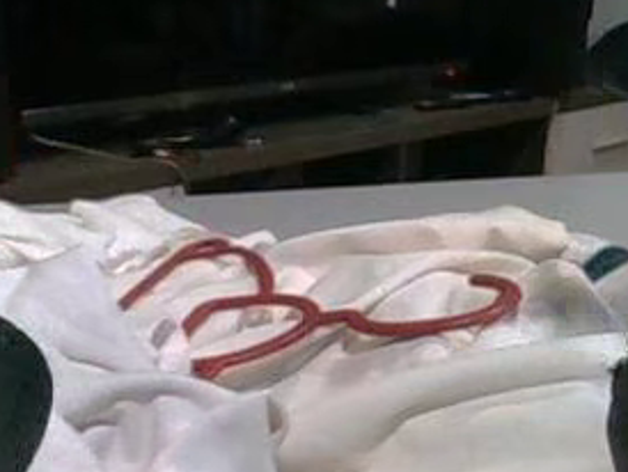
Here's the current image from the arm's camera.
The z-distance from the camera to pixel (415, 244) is 50 centimeters.
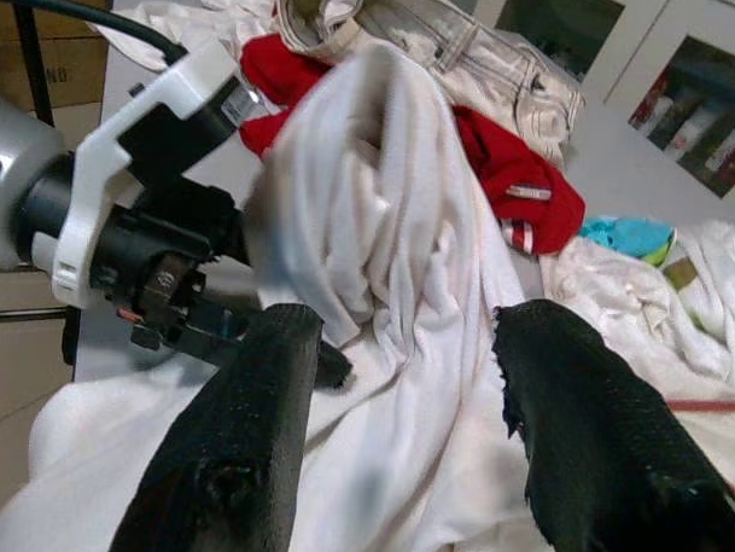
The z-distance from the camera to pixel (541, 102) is 51 centimeters.
